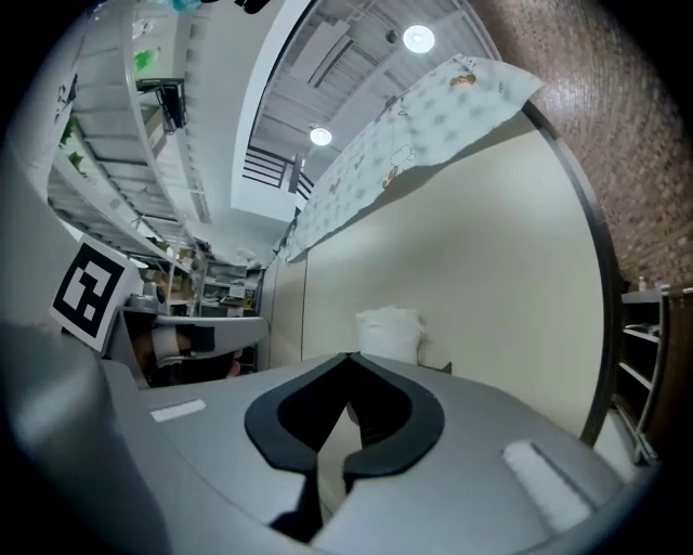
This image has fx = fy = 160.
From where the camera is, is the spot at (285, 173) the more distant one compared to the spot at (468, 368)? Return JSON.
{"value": true}

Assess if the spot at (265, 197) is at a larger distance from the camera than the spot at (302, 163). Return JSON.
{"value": false}

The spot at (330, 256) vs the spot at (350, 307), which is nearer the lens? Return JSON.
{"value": "spot at (350, 307)"}

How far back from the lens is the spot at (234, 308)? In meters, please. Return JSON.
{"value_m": 2.76}

